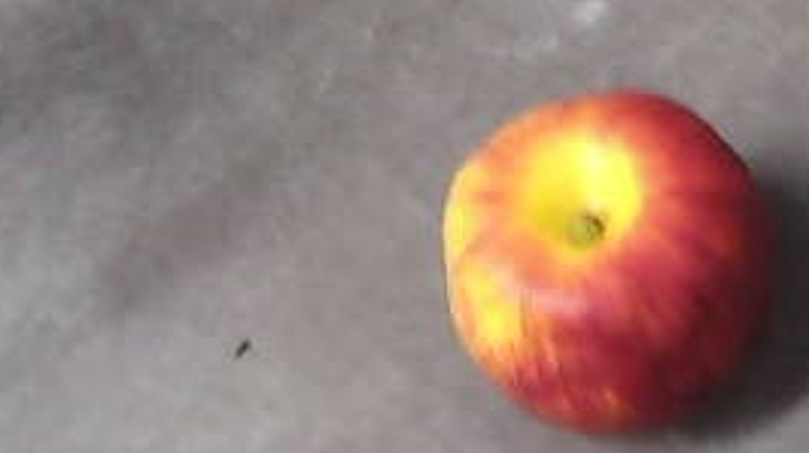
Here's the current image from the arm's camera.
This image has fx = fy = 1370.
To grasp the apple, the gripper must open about 0.07 m.
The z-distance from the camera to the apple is 0.29 m.
